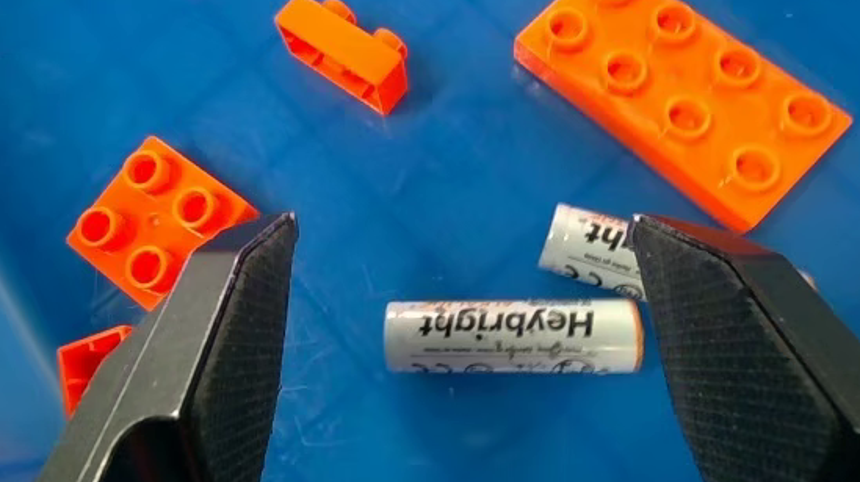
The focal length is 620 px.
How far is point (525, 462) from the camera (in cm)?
11.8
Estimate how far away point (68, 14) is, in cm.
17.4
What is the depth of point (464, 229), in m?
0.136
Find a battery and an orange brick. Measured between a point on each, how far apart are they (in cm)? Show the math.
Battery: pixel (586, 337), depth ≈ 11.3 cm
Orange brick: pixel (721, 122), depth ≈ 12.5 cm
Offset in the image plane ≈ 5.1 cm
Depth offset = 12.5 - 11.3 = 1.2 cm
Straight-line distance = √(offset in the image plane² + depth offset²) = √(5.1² + 1.2²) = 5.2 cm
